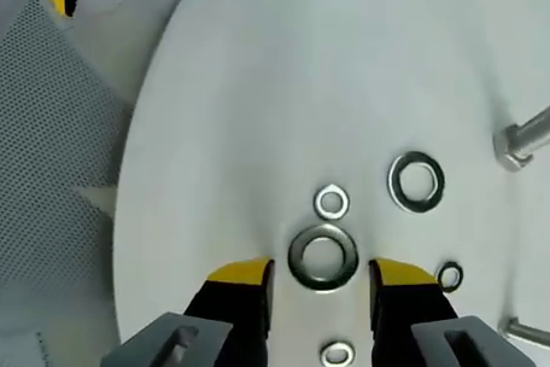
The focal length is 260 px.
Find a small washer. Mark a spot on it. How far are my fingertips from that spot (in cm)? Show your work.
Where the fingertips would meet: at (316, 267), depth ~ 12.5 cm
Small washer: at (332, 202), depth ~ 13.0 cm
Ahead = object depth - fingertip depth = 13.0 - 12.5 = 0.5 cm
Right of the fingertips ~ 0.8 cm
Down from the fingertips ~ -3.5 cm
Straight-line distance = sqrt(ahead**2 + right**2 + down**2) = sqrt(0.5**2 + 0.8**2 + (-3.5)**2) = 3.6 cm
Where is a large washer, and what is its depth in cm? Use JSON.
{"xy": [322, 257], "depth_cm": 12.0}
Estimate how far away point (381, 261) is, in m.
0.10
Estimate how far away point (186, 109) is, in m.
0.15
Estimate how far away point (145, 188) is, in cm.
13.4
